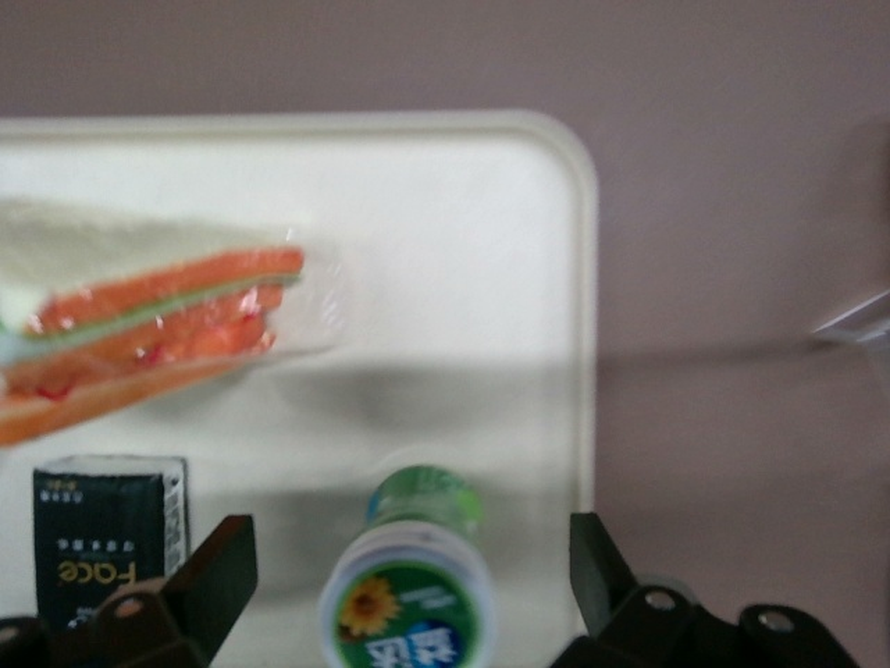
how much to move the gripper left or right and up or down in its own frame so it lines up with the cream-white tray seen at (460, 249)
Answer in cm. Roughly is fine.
right 1cm / up 8cm

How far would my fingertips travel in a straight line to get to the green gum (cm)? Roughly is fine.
2cm

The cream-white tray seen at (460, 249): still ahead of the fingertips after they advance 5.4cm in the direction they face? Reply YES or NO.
YES

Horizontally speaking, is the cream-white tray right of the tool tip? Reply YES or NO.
YES

